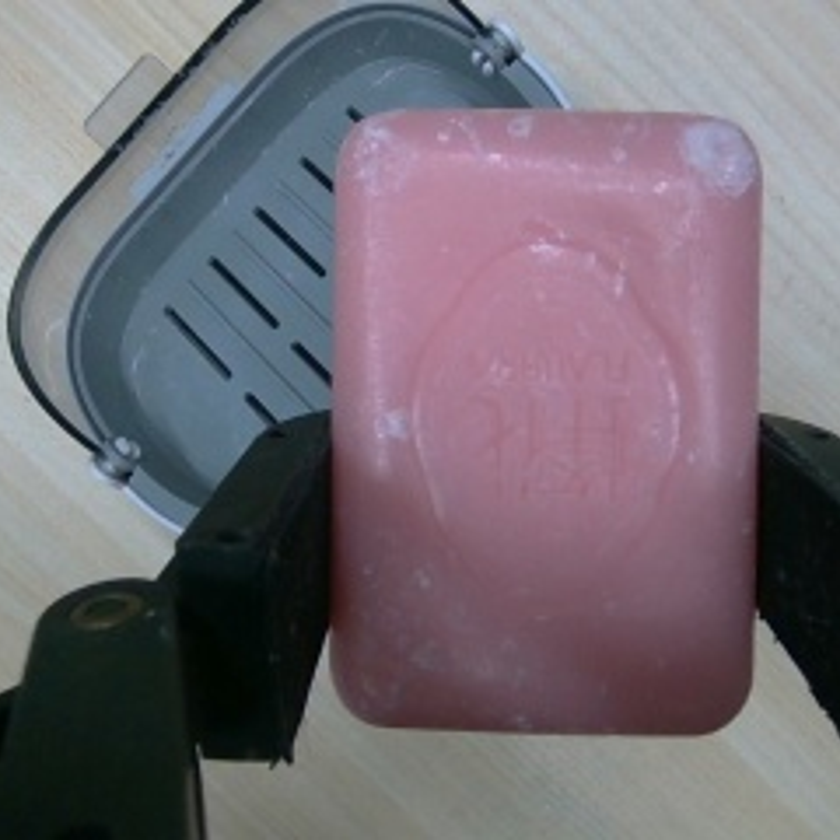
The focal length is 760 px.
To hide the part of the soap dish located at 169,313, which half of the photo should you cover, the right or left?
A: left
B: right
A
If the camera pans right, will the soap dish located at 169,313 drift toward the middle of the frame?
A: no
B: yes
A
